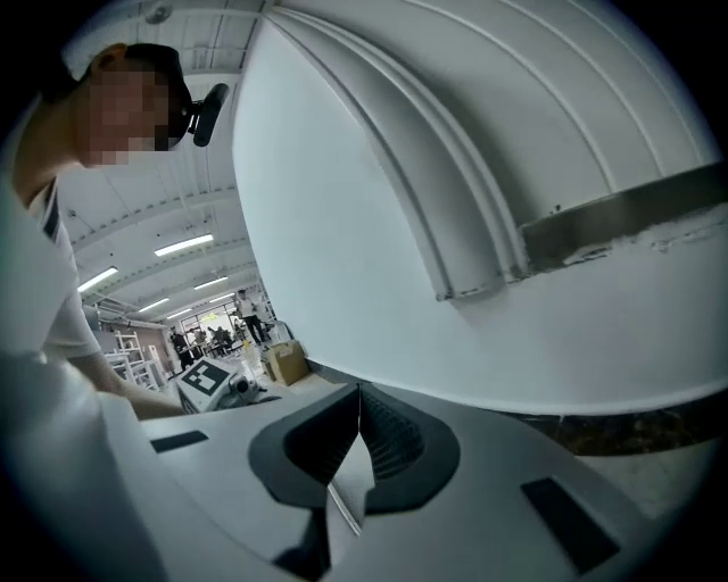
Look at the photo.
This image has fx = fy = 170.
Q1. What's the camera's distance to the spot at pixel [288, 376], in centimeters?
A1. 93.3 centimeters

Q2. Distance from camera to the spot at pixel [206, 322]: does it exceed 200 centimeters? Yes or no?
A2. yes

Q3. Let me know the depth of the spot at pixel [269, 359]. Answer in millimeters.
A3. 1018 millimeters

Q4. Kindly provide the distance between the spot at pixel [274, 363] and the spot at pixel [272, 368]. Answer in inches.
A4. 5.5 inches

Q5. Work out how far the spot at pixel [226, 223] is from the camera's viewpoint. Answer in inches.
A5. 129.9 inches

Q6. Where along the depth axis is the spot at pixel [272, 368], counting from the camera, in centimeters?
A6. 103.3 centimeters

